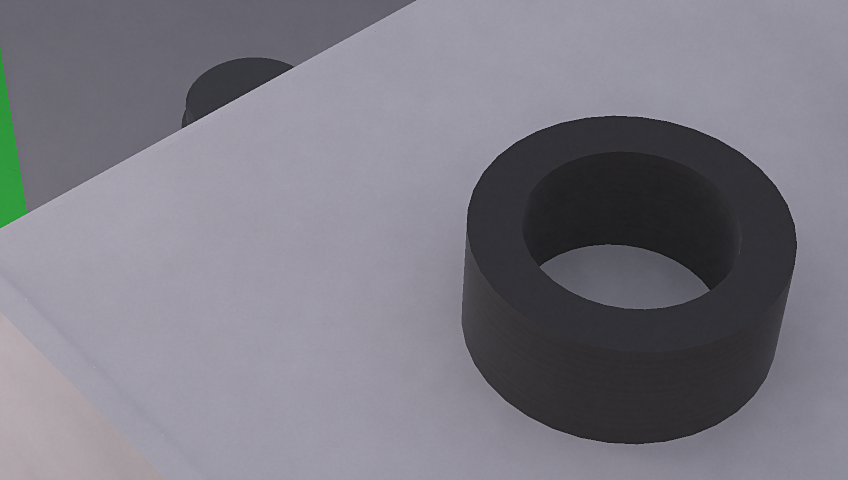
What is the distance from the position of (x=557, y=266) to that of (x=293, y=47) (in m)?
0.786

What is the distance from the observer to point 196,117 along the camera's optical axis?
1.266 meters

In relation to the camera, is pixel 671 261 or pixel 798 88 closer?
pixel 671 261

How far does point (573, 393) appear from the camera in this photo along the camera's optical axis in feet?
2.298

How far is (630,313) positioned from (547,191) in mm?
71

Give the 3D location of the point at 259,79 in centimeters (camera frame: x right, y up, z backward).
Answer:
(-10.2, 10.0, -129.2)

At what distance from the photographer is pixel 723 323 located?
689 millimetres

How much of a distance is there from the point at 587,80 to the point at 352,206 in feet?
0.392

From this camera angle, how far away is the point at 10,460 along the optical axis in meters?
0.827

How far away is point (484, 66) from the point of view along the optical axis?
0.848m

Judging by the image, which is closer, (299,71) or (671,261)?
(671,261)

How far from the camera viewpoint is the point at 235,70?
129.7 cm

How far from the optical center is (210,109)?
127.1 centimetres

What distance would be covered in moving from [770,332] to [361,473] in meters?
0.147

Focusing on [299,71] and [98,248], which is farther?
[299,71]

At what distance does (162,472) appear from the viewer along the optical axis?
0.699m

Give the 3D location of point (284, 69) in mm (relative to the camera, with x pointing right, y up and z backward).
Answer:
(-87, 106, -1299)

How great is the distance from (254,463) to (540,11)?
263mm

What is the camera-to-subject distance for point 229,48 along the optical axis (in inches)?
60.07

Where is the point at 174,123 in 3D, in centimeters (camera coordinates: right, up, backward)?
(-17.6, 8.2, -146.8)

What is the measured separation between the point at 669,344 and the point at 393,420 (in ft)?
0.334
